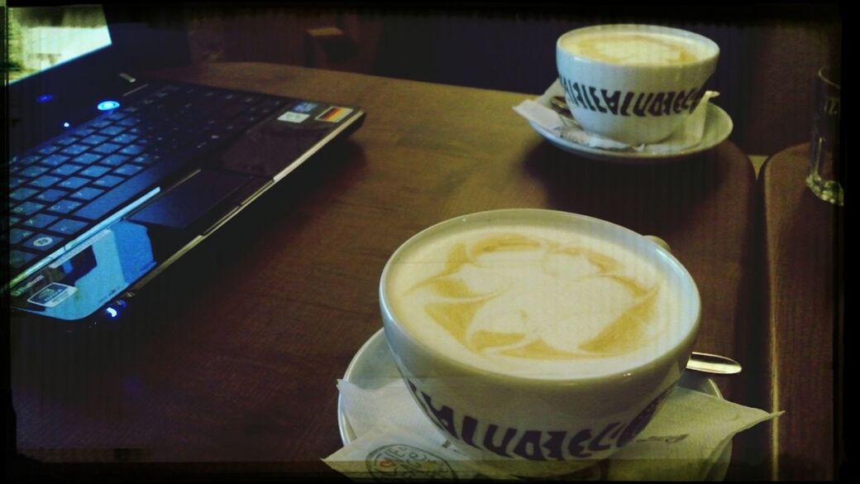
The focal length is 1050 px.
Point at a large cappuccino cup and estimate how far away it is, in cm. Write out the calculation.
Position in the image: (537, 333)
Endpoints: (384, 318), (689, 352)
Apparent size = sqrt((689 - 384)^2 + (352 - 318)^2) = 307 px
Physical size ≈ 11.3 cm
Distance = focal length * physical size / apparent size = 1050 * 11.3 / 307 = 38.6 cm
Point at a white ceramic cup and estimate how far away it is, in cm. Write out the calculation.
Position in the image: (539, 400)
Endpoints: (397, 366), (684, 366)
Apparent size = 684 - 397 = 287 px
Physical size ≈ 10.3 cm
Distance = focal length * physical size / apparent size = 1050 * 10.3 / 287 = 37.7 cm
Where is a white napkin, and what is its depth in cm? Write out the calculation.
Position in the image: (433, 457)
Endpoints: (327, 457), (781, 413)
Apparent size = sqrt((781 - 327)^2 + (457 - 413)^2) = 456 px
Physical size ≈ 17.5 cm
Distance = focal length * physical size / apparent size = 1050 * 17.5 / 456 = 40.3 cm
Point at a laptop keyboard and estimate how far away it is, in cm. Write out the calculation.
Position in the image: (117, 161)
Endpoints: (4, 236), (285, 99)
Apparent size = sqrt((285 - 4)^2 + (236 - 99)^2) = 313 px
Physical size ≈ 16.8 cm
Distance = focal length * physical size / apparent size = 1050 * 16.8 / 313 = 56.4 cm
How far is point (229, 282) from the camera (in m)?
0.512
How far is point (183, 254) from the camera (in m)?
0.499
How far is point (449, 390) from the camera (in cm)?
37.5
